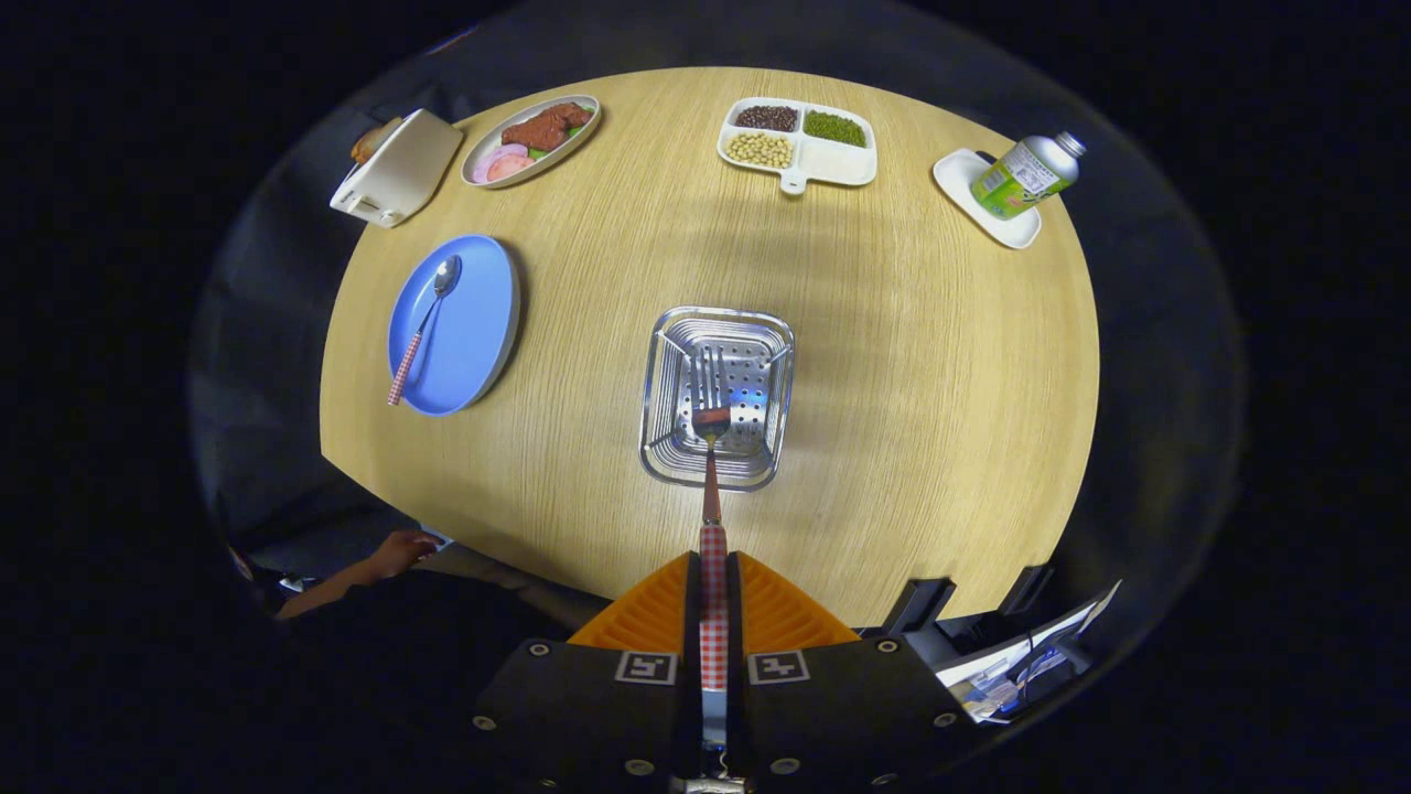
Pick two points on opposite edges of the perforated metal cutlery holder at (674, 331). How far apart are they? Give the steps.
Actual span ≈ 10.9 cm
Edge pixels: (644, 391), (788, 406)
Span in the image = √((788 − 644)² + (406 − 391)²) = 145 px
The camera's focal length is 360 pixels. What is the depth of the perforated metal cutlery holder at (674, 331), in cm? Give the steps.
Depth = focal length × actual span ÷ span in the image = 360 × 10.9 ÷ 145 = 27.1 cm
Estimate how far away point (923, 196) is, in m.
0.239
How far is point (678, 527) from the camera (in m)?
0.277
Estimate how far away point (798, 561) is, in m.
0.263
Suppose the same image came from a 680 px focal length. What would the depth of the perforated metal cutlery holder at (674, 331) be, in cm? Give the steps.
Depth = focal length × actual span ÷ span in the image = 680 × 10.9 ÷ 145 = 51.1 cm
